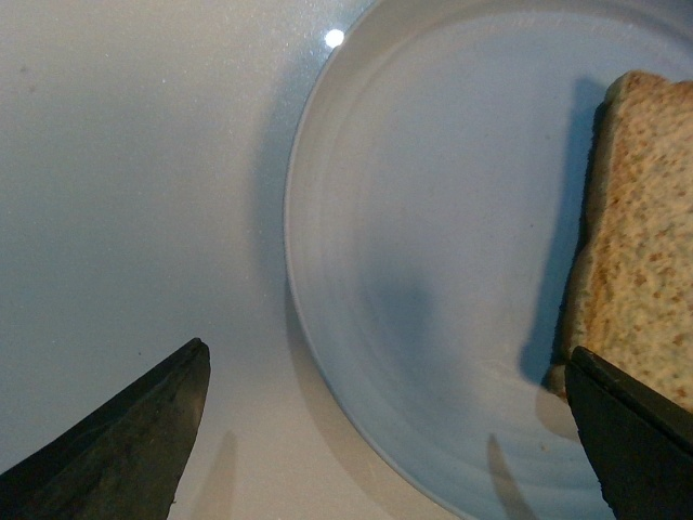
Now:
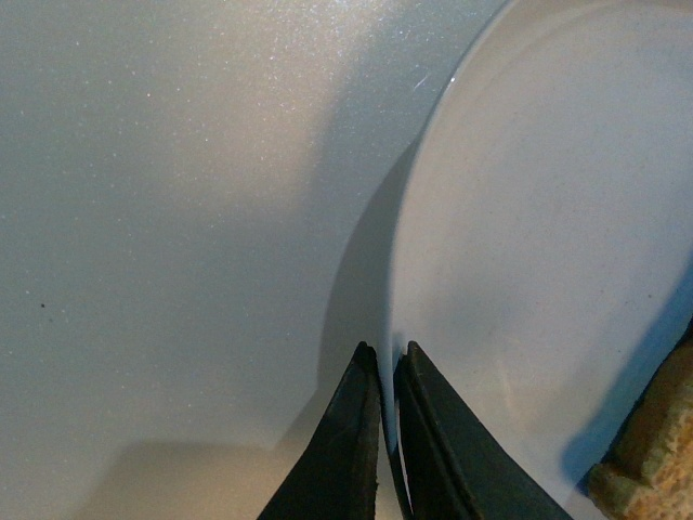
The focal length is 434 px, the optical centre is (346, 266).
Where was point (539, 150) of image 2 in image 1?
[435, 182]
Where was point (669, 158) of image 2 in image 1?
[543, 158]
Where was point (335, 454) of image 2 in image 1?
on the gripper
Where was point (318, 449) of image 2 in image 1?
on the gripper
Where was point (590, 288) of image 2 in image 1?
[509, 269]
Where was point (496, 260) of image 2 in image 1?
[425, 267]
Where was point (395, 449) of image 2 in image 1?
on the gripper
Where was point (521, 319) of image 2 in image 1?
[458, 305]
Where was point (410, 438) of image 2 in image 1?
on the gripper
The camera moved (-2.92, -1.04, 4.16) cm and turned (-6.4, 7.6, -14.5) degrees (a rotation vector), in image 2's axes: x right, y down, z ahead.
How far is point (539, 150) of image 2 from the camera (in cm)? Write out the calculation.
Match in image 1: (435, 182)
Lens distortion: small
Without the rotation = (435, 182) rotated by (6.4, -7.6, 14.5) degrees = (403, 151)
Parallax in x = 403 - 539 = -136 px
Pixels from centre = 403 - 346 = 57 px
Depth = (focal length × move right - pixels from centre × move ahead) / parallax = (434 × (-2.92) - 57 × 4.16) / (-136) = (-1267.28 - 237.12) / (-136) = -1504.4 / (-136) = 11.1 cm
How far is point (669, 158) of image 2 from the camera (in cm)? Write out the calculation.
Match in image 1: (543, 158)
Lens distortion: small
Without the rotation = (543, 158) rotated by (6.4, -7.6, 14.5) degrees = (508, 158)
Parallax in x = 508 - 669 = -161 px
Pixels from centre = 508 - 346 = 162 px
Depth = (focal length × move right - pixels from centre × move ahead) / parallax = (434 × (-2.92) - 162 × 4.16) / (-161) = (-1267.28 - 673.92) / (-161) = -1941.2 / (-161) = 12.1 cm
